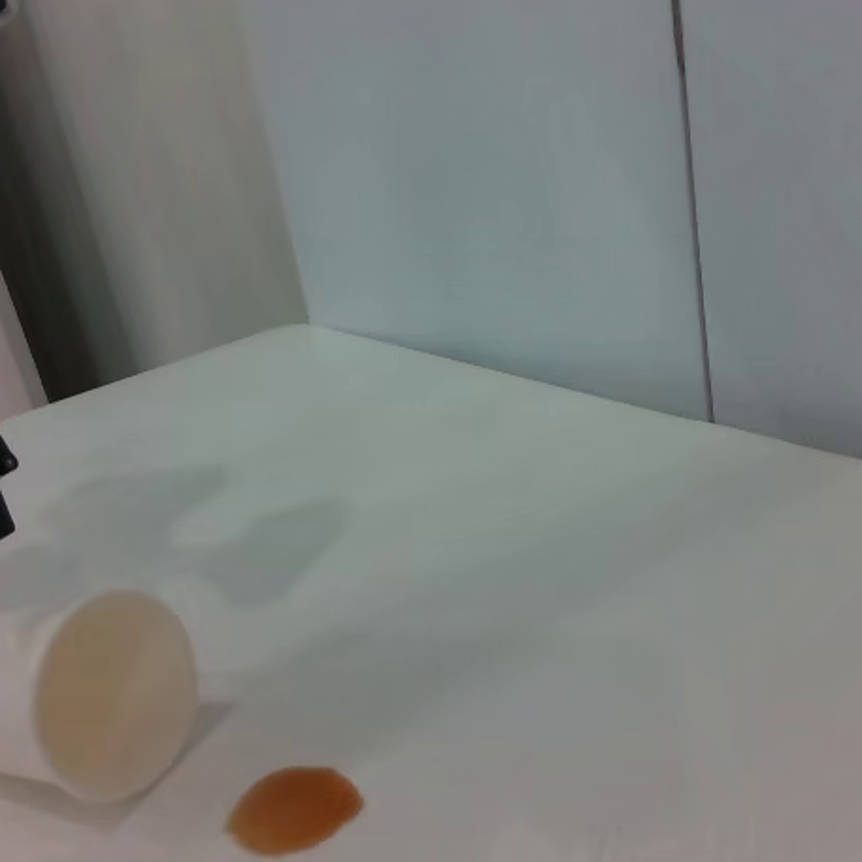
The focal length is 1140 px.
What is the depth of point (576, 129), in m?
0.61
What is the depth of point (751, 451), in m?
0.56
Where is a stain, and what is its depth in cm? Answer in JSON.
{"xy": [297, 806], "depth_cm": 37.5}
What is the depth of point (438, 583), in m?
0.50
